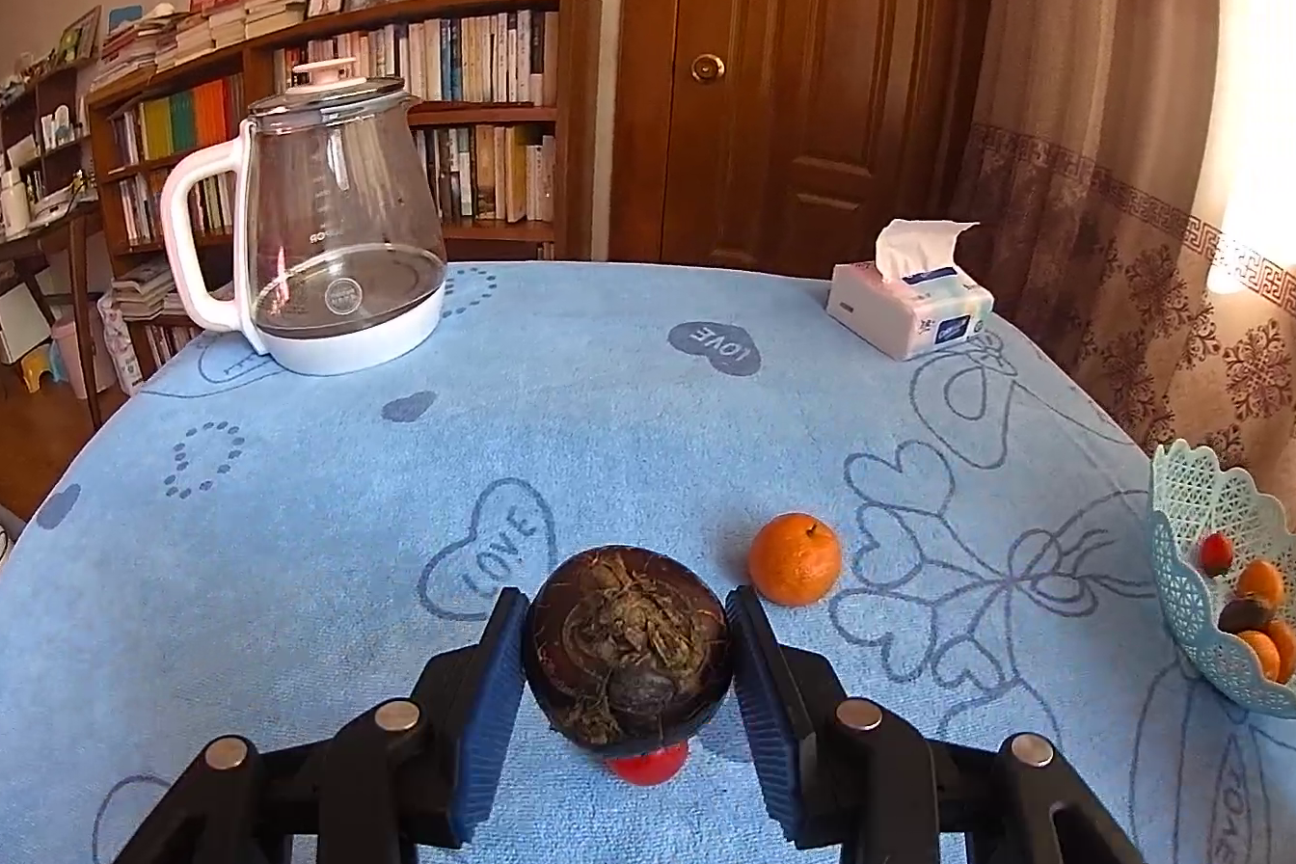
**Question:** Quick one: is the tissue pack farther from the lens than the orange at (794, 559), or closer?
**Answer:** Farther

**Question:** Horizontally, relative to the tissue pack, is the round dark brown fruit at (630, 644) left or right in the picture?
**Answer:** Left

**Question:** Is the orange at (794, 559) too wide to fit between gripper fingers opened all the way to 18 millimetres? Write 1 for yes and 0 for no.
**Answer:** 1

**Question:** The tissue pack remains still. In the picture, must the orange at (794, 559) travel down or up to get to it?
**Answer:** Up

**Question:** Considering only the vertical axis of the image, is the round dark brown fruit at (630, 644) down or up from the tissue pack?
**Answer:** Down

